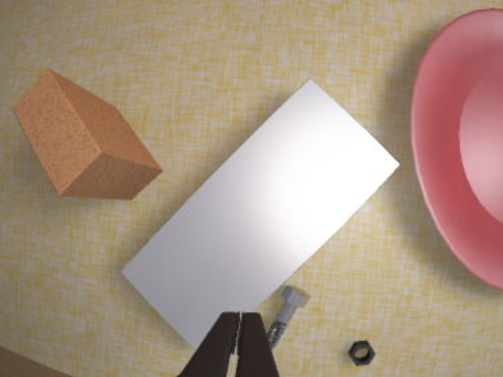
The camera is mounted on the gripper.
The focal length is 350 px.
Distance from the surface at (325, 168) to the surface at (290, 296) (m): 0.083
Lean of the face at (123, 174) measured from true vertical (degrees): 0
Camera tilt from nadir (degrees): 7
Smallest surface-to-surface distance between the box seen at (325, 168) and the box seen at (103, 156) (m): 0.033
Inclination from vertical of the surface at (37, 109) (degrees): 90
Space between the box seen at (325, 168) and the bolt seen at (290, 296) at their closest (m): 0.005
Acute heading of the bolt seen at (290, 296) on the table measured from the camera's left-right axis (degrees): 64
